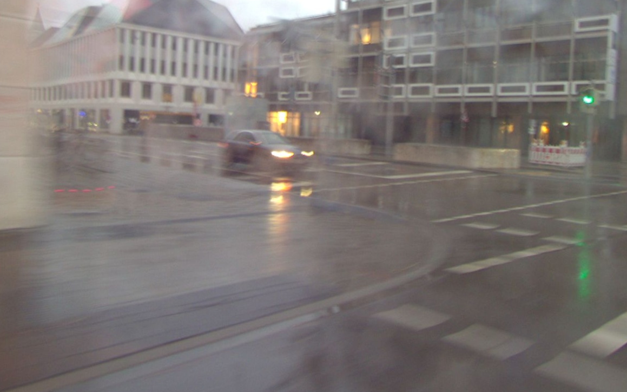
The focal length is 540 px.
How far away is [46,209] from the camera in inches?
336

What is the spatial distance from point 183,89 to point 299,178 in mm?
57683

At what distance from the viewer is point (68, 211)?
340 inches

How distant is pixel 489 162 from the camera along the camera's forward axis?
887 inches

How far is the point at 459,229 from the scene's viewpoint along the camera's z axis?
9347 millimetres

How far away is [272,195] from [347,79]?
40.4m

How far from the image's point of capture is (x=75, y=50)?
73689 millimetres

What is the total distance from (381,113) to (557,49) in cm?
1678

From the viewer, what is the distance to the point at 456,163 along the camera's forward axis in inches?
888

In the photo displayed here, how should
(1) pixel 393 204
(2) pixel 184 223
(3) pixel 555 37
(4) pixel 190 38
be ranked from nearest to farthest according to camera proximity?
(2) pixel 184 223, (1) pixel 393 204, (3) pixel 555 37, (4) pixel 190 38

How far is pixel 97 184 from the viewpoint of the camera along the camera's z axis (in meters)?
12.7

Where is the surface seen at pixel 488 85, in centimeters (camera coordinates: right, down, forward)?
(1320, -813, 4183)

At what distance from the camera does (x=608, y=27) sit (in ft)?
119

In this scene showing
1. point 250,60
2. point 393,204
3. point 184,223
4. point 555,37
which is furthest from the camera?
point 250,60

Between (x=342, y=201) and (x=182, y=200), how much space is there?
3468 mm

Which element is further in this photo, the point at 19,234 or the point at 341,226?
the point at 341,226

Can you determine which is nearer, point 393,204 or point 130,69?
point 393,204

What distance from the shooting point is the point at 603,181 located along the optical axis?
18665 millimetres

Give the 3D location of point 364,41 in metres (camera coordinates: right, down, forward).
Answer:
(4.72, -13.69, 49.24)

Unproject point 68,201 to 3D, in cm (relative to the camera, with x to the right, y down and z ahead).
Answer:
(-453, 11, 959)

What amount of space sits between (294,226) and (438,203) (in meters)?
4.78

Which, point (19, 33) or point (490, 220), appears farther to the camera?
point (490, 220)

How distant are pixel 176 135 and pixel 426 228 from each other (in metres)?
44.6
